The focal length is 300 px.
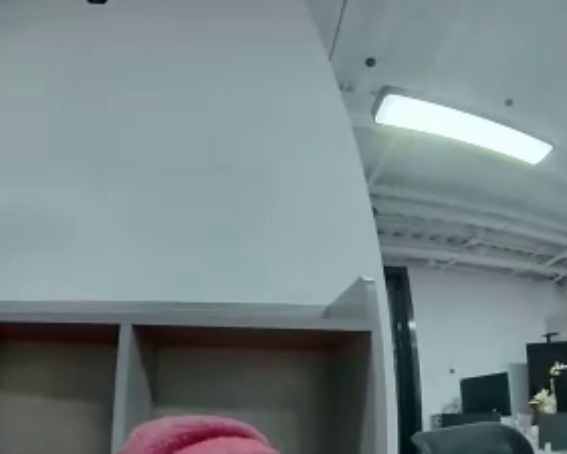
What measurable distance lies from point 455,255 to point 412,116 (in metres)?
2.58

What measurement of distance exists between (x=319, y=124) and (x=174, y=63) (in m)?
0.38

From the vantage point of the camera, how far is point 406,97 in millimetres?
1499

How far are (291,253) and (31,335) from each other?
0.40m

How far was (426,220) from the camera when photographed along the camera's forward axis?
3.22 metres

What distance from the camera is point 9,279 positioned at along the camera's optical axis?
37.9 centimetres

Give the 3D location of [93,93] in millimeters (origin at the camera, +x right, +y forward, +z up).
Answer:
(-414, 638, 338)

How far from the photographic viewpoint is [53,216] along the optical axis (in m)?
0.45

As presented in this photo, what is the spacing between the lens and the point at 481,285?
3.76 m

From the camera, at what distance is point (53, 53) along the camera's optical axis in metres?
0.74

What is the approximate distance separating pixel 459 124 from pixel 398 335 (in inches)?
97.10

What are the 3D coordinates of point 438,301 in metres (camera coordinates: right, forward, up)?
(1.887, 3.571, -0.793)

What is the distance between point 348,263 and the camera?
1.631ft

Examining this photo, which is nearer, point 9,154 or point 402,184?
point 9,154

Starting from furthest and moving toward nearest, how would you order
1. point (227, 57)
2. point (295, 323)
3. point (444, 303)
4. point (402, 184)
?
point (444, 303) > point (402, 184) > point (227, 57) > point (295, 323)

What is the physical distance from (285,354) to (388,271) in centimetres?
357.0

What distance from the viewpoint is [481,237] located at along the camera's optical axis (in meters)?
3.44

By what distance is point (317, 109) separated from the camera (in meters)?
0.69

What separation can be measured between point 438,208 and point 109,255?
297.3 centimetres

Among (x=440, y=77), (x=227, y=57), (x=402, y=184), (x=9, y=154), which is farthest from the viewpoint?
(x=402, y=184)

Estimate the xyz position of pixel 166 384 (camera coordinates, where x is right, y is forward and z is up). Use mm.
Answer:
(-152, 347, -206)

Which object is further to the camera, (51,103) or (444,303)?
(444,303)

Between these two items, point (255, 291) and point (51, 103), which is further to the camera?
point (51, 103)
